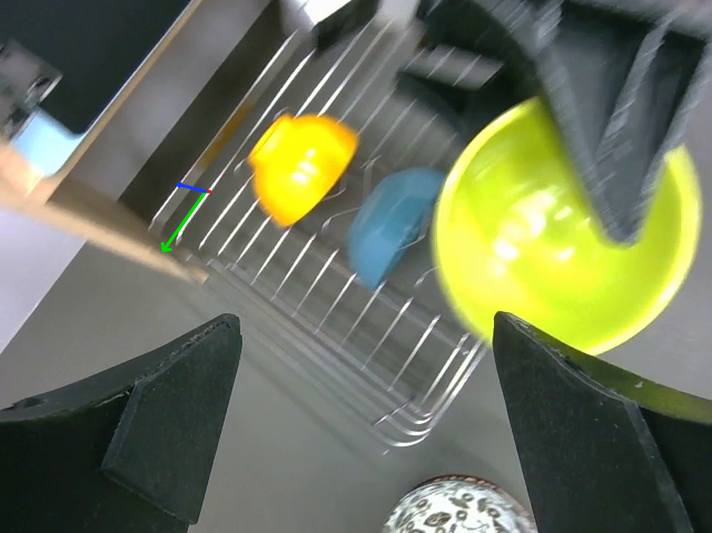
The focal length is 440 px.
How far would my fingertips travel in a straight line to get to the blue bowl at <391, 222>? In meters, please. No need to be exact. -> 0.20 meters from the fingertips.
